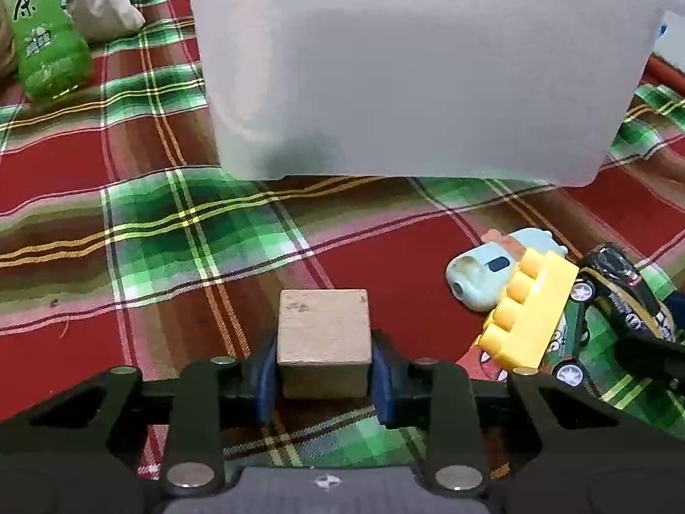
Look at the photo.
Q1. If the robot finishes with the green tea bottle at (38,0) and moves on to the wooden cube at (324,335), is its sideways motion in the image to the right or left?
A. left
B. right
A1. B

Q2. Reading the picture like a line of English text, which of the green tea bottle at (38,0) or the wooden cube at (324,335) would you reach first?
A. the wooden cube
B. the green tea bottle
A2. B

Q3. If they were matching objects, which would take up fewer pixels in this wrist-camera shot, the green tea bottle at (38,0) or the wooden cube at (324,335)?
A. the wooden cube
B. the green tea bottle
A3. B

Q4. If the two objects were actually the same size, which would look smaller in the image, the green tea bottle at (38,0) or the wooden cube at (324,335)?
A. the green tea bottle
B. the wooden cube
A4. A

